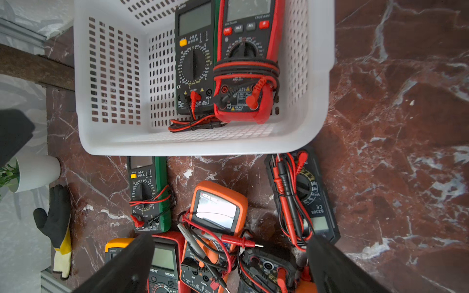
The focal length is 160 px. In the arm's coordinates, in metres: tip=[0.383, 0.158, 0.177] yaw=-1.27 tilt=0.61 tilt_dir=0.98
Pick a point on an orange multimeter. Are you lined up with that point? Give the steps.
Orange multimeter: at (218, 210)
Going straight down, the gripper lands at: (271, 187)
Error right in the image ≈ -0.071 m
Error up in the image ≈ -0.032 m
Image right, in the arm's axes = (cos(yaw), sin(yaw)) = (cos(-1.27), sin(-1.27)) = (0.296, -0.955)
Image up, in the arm's axes = (-sin(yaw), cos(yaw)) = (0.955, 0.296)
Move = error right × image right + error up × image up = -0.071 × (0.296, -0.955) + (-0.032) × (0.955, 0.296) = (-0.052, 0.058) m
Goal = tip + move = (0.383, 0.158) + (-0.052, 0.058) = (0.331, 0.216) m
Length of the move = √((-0.052)² + 0.058²) = 0.078 m
Lined up (within 0.02 m)? 0.078 ≥ 0.02, so no
